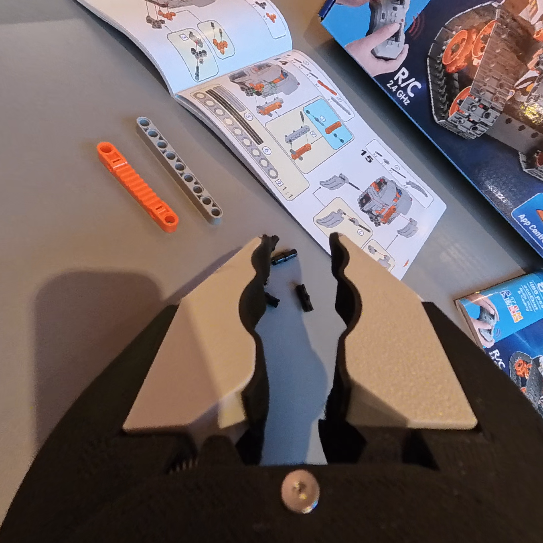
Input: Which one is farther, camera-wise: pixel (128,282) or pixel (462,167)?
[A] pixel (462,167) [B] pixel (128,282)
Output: [A]
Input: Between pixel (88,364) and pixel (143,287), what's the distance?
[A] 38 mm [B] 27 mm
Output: [A]
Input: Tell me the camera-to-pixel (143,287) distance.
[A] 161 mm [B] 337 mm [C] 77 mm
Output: [A]
